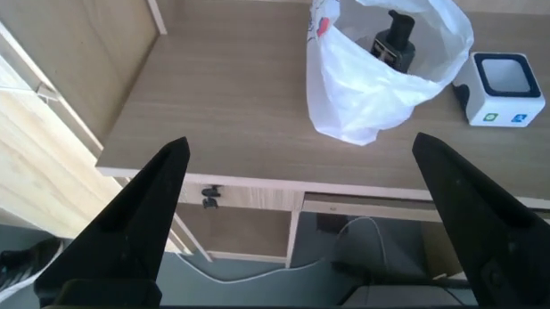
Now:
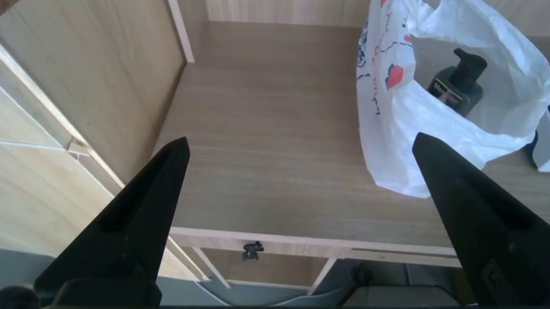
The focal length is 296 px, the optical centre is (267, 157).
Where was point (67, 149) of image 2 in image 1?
[36, 92]
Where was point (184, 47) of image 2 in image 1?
[155, 19]
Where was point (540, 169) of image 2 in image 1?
[471, 123]
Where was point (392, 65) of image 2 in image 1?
[322, 18]
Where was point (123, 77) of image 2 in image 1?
[92, 36]
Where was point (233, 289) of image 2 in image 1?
[215, 263]
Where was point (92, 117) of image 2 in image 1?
[60, 66]
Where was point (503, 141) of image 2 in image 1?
[415, 81]
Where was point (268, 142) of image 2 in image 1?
[228, 100]
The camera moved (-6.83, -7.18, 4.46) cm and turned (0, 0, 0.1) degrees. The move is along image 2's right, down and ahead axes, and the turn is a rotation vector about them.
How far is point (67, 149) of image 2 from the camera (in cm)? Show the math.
Same point in image 1: (36, 92)
Lens distortion: small
Corrected for the turn = (36, 92) rotated by (0, 0, -0.1) degrees = (36, 92)
Disparity in y = 92 - 149 = -57 px
Pixels from centre = 92 - 157 = -65 px
Depth = (focal length * move down - pixels from centre * move ahead) / disparity = (296 * (-7.18) - (-65) * 4.46) / (-57) = (-2125.28 - (-289.9)) / (-57) = -1835.38 / (-57) = 32.2 cm
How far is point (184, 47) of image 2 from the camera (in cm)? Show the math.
Same point in image 1: (155, 19)
Lens distortion: small
Corrected for the turn = (155, 19) rotated by (0, 0, -0.1) degrees = (155, 19)
Disparity in x = 155 - 184 = -29 px
Pixels from centre = 155 - 267 = -112 px
Depth = (focal length * move right - pixels from centre * move ahead) / disparity = (296 * (-6.83) - (-112) * 4.46) / (-29) = (-2021.68 - (-499.52)) / (-29) = -1522.16 / (-29) = 52.5 cm
